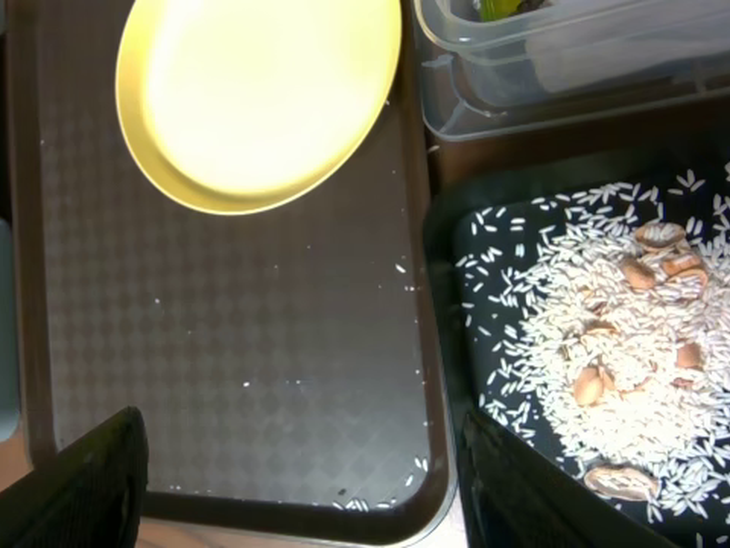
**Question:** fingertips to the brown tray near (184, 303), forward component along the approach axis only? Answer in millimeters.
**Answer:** That'd be 209 mm.

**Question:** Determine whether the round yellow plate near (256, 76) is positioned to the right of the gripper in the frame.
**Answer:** no

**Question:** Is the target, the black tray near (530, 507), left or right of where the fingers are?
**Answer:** Right, as far as I can tell.

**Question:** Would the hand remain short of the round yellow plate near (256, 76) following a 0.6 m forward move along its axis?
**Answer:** no

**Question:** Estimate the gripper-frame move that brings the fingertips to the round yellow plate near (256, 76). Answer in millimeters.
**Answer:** Move 26 mm to the left, 54 mm up and 250 mm forward.

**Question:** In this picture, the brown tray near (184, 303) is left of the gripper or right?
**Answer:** Looks like left.

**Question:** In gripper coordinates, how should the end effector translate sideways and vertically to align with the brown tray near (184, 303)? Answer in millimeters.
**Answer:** To line the gripper up with the brown tray near (184, 303) in its own frame, it should move 74 mm to the left and 80 mm down.

